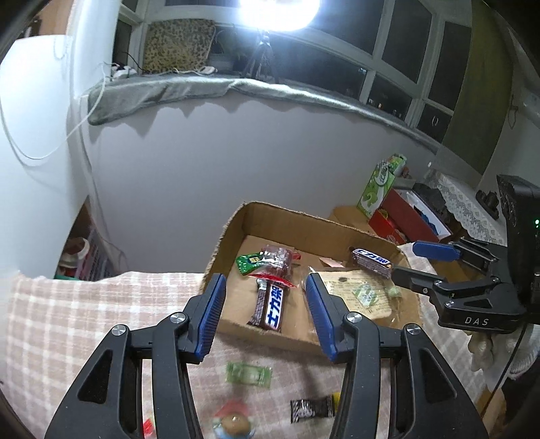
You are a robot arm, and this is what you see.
Depth of pixel column 433, row 237 from the viewer? about 56.4 cm
I'm trying to figure out if pixel column 96, row 290 or pixel column 236, row 143 is closer to the camera. Which? pixel column 96, row 290
Quick one: depth of pixel column 192, row 182? about 60.5 cm
